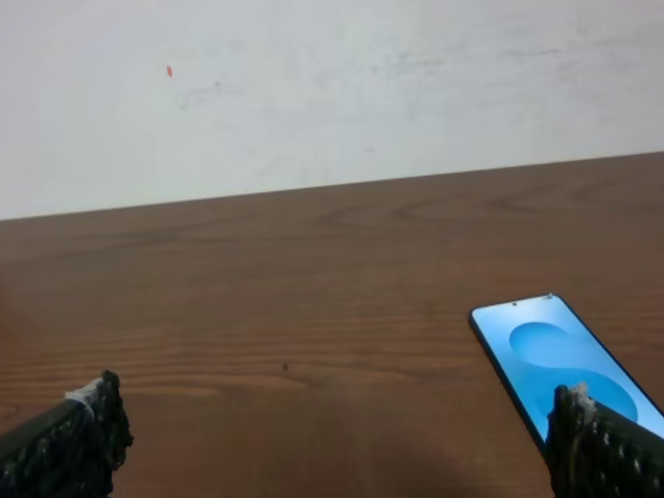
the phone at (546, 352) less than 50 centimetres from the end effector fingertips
yes
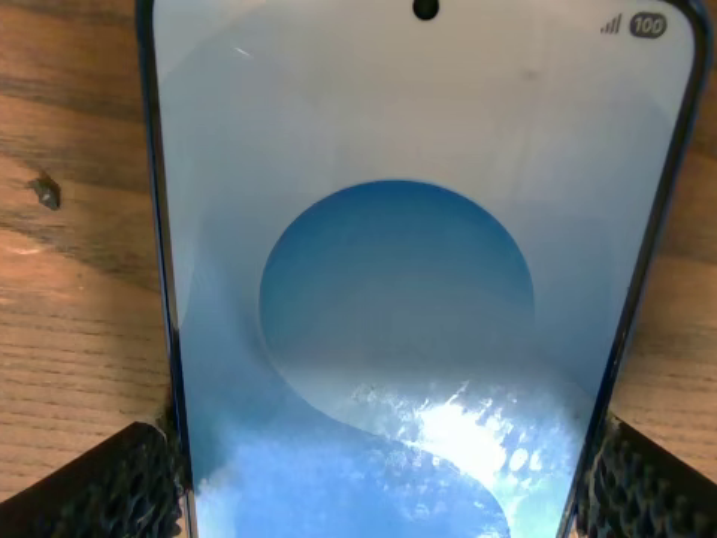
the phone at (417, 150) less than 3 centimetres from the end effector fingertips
no
